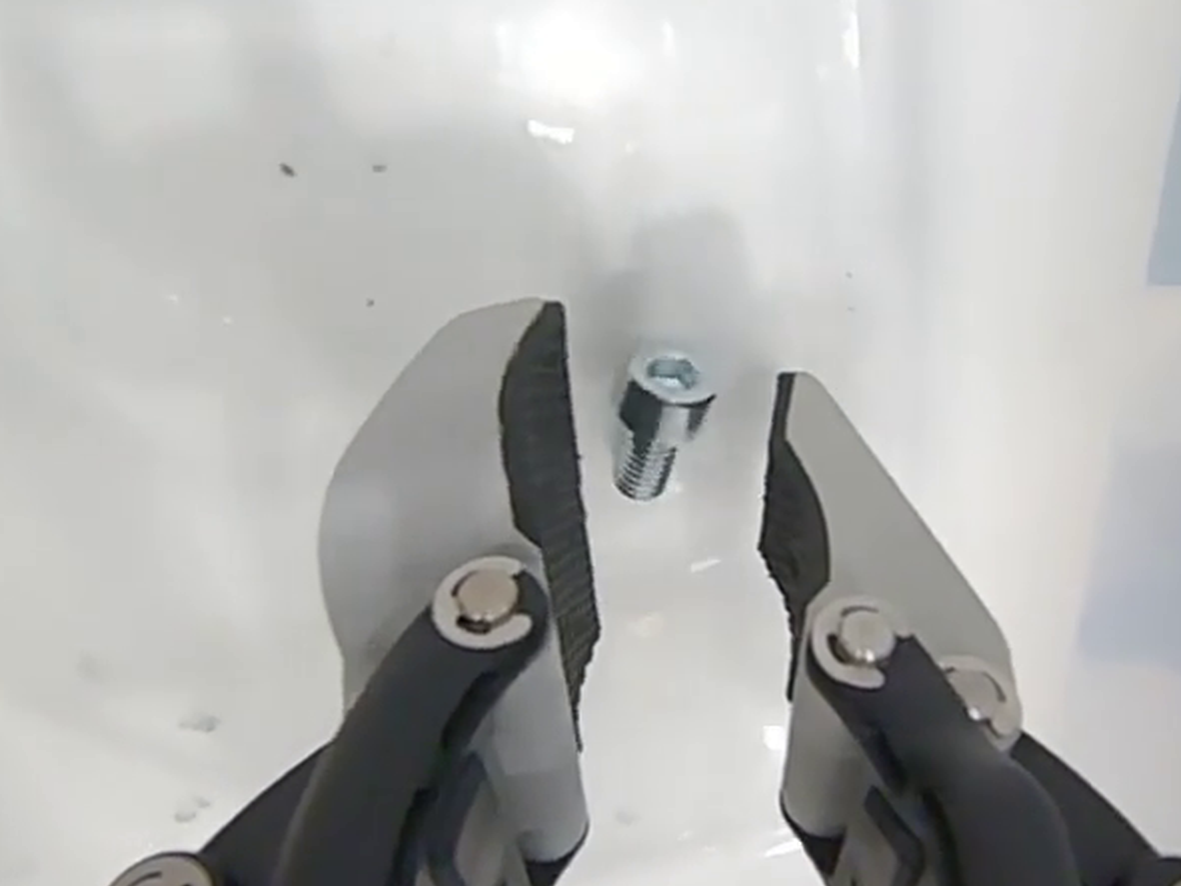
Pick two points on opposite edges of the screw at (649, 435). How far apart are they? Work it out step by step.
Physical size ~ 2.1 cm
Edges: (626, 494), (682, 355)
Apparent size = sqrt((682 - 626)**2 + (494 - 355)**2) = 150 px
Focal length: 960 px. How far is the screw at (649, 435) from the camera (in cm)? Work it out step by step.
Depth = focal length * physical size / apparent size = 960 * 2.1 / 150 = 13.4 cm
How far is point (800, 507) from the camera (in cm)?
11.5
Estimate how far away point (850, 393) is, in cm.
13.3
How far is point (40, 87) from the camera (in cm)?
9.6
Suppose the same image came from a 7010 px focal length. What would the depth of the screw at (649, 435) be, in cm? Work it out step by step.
Depth = focal length * physical size / apparent size = 7010 * 2.1 / 150 = 98.1 cm
